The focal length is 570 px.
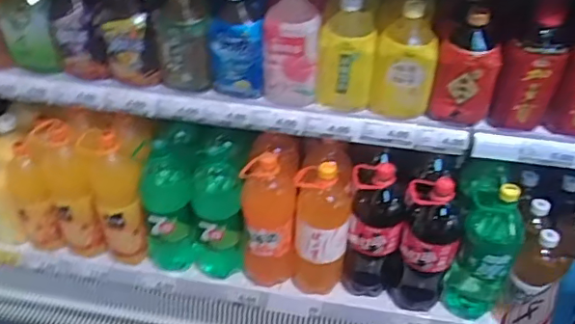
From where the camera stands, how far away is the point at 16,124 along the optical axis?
1217 millimetres

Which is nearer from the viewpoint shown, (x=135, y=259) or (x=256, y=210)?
(x=256, y=210)

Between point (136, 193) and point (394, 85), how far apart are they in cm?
54.5

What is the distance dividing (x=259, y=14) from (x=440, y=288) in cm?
60.1

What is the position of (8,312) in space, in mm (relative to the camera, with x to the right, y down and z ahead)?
(-585, 316, 1188)

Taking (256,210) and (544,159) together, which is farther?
(256,210)

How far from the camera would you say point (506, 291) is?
1.055m

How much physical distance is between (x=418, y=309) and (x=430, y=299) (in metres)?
0.043

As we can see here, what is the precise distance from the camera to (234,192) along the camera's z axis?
1079mm

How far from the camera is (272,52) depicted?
0.907 metres

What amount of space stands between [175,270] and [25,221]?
1.074ft

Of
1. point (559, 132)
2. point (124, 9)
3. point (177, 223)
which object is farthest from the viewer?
point (177, 223)

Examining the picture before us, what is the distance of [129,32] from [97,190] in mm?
327

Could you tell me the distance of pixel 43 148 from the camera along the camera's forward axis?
1060mm

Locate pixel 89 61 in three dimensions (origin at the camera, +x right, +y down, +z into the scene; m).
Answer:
(-0.351, -0.178, 1.004)

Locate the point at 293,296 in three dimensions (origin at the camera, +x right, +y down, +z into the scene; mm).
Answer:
(13, 275, 1159)

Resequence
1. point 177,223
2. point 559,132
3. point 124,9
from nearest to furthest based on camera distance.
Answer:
point 559,132 < point 124,9 < point 177,223

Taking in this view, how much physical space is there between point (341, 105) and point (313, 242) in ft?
0.880

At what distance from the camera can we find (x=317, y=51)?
0.873 metres

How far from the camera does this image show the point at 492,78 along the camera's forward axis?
33.11 inches

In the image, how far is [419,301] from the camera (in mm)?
1097

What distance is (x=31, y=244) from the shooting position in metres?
1.219

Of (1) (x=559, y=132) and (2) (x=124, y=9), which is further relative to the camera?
(2) (x=124, y=9)
